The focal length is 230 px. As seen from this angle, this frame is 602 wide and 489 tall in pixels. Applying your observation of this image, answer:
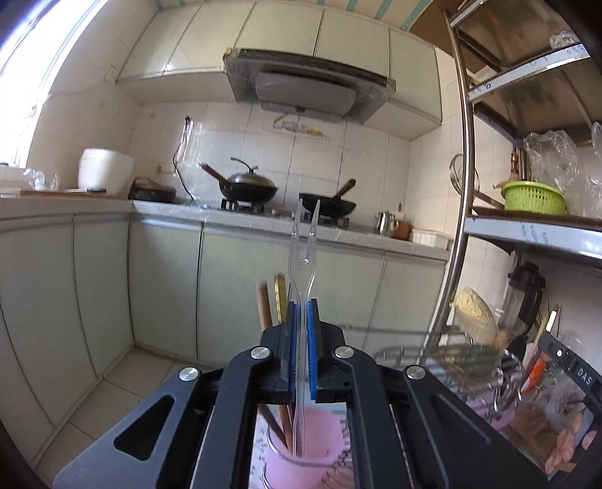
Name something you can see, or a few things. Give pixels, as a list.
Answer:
- pink cup [301, 454]
- clear plastic fork [303, 263]

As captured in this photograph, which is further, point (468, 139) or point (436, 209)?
point (436, 209)

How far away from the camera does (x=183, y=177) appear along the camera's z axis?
1.339 m

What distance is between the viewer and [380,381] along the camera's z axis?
6.3 cm

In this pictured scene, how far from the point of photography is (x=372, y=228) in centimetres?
145.4

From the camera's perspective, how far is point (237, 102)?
4.295 ft

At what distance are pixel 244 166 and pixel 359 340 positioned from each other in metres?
1.208

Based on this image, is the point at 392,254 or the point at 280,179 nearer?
the point at 392,254

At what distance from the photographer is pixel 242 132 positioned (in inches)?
53.10

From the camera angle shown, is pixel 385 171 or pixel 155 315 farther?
pixel 385 171

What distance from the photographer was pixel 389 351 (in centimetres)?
103.2

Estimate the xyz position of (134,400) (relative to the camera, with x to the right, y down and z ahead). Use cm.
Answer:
(-67.9, 61.7, 60.2)

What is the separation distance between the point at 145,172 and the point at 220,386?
1722mm

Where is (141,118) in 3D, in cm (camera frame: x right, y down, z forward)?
(-120.0, -97.6, 122.3)

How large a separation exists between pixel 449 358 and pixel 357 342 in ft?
1.944

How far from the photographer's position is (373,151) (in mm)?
1458

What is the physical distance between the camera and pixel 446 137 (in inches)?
41.59

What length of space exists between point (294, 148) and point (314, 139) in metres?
0.151
